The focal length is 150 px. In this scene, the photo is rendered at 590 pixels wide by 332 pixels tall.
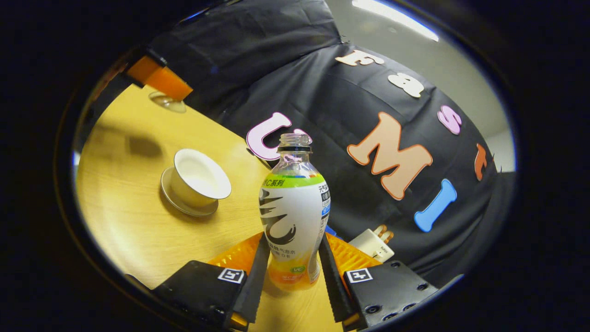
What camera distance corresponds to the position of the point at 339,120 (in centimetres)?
66.9

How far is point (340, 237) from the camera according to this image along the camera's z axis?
0.560m

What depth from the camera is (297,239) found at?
9.3 cm

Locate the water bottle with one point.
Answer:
(294, 216)

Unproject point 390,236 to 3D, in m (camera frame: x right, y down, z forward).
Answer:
(0.314, 0.251, 0.374)

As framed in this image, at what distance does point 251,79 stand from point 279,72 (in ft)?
0.664

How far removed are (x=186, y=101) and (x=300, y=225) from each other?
113.0 cm

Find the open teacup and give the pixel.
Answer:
(198, 177)

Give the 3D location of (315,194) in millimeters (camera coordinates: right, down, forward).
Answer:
(13, 19, 97)

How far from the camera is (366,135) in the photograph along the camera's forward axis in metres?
0.599

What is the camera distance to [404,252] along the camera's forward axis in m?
0.415

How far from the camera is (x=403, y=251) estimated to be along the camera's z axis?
419mm

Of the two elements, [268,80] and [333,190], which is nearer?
[333,190]

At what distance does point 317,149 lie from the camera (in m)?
0.688

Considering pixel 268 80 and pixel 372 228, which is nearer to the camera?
pixel 372 228

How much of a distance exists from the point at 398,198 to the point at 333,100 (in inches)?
25.04

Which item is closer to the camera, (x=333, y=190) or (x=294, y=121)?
(x=333, y=190)

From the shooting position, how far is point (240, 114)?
825 mm

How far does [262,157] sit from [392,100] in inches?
30.56
